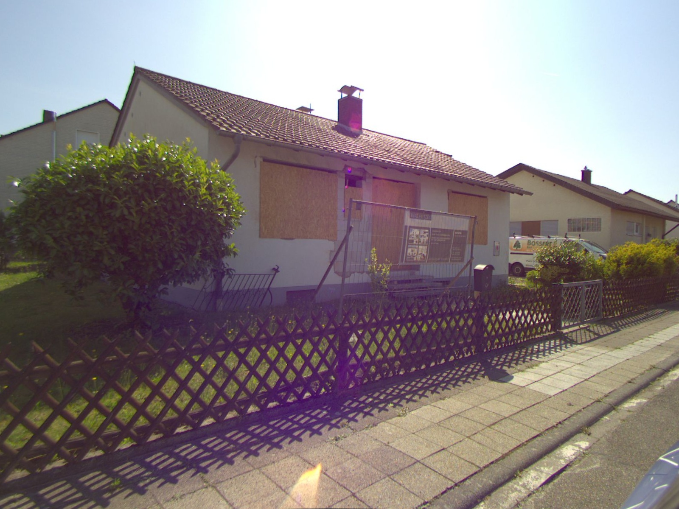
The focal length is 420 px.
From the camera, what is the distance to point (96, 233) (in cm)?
484

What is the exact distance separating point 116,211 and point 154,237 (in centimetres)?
49

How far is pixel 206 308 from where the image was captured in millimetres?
7982

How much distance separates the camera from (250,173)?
8.72m

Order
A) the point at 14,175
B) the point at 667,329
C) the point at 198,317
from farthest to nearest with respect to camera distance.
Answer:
the point at 667,329
the point at 198,317
the point at 14,175

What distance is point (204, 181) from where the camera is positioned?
5980mm

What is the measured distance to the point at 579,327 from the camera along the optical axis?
7996mm

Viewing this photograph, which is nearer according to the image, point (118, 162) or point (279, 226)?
point (118, 162)

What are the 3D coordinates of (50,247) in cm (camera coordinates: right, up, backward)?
(-336, 8, -486)

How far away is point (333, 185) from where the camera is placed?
10.2 m

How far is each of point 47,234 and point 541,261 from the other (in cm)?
1012

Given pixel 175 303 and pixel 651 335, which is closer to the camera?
pixel 651 335

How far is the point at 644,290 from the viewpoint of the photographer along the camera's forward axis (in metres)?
12.3

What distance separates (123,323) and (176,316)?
1028 millimetres

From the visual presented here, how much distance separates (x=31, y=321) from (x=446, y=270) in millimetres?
10543

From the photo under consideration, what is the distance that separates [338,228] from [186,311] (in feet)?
13.7

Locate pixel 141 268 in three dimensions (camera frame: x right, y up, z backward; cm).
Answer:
(-240, -17, -508)

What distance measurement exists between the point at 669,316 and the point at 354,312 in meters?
7.42

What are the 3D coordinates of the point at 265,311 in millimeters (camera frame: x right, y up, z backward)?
(-1338, -997, -7663)

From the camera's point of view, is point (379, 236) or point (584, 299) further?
point (379, 236)

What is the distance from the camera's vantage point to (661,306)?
11.1 m

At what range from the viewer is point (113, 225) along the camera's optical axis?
487cm

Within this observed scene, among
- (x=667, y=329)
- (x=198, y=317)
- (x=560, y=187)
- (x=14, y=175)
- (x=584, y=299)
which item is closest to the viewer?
(x=14, y=175)
